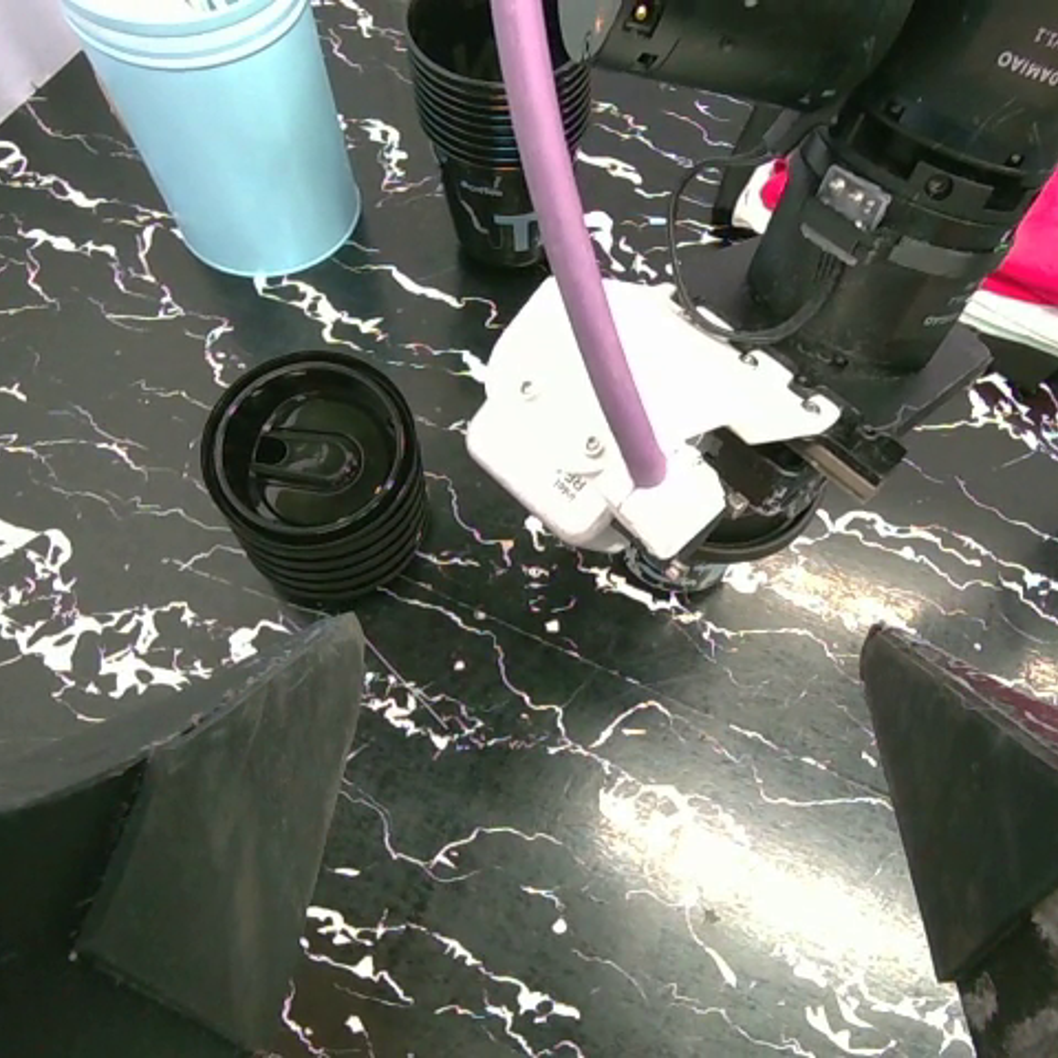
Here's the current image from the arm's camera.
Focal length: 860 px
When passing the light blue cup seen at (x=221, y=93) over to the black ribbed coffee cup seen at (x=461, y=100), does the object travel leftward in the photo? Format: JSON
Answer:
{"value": "no"}
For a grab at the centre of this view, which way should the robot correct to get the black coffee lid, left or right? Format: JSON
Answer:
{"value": "left"}
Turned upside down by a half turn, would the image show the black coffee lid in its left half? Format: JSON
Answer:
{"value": "no"}
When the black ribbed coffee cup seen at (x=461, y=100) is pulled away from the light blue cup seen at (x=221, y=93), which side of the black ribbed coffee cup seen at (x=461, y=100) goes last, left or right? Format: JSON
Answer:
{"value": "left"}
